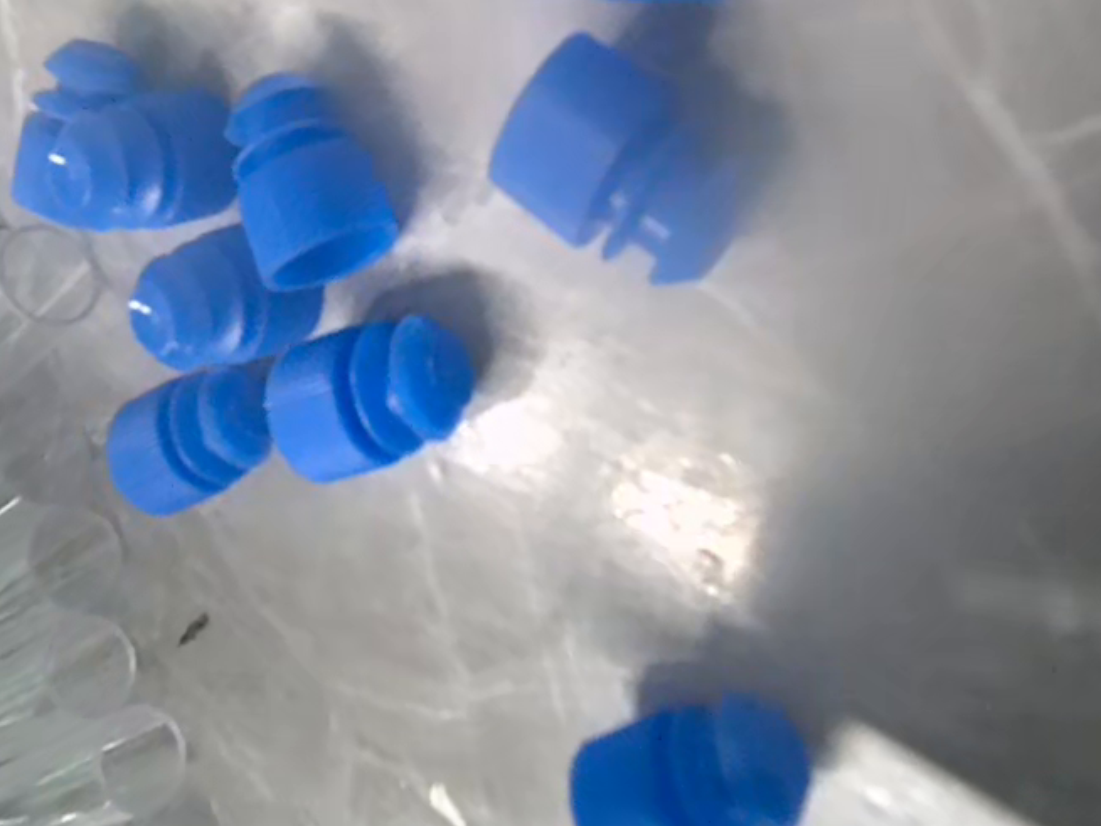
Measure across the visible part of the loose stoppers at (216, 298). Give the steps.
True span: about 1.4 cm
Edge pixels: (190, 245), (248, 360)
Apparent span = sqrt((248 - 190)^2 + (360 - 245)^2) = 129 px
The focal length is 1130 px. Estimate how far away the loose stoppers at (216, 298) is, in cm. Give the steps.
Distance = focal length * true span / apparent span = 1130 * 1.4 / 129 = 12.3 cm
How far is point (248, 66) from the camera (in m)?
0.137
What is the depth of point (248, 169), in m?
0.122
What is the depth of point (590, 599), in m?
0.122
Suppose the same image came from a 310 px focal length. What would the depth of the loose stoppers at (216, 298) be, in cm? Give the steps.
Distance = focal length * true span / apparent span = 310 * 1.4 / 129 = 3.4 cm
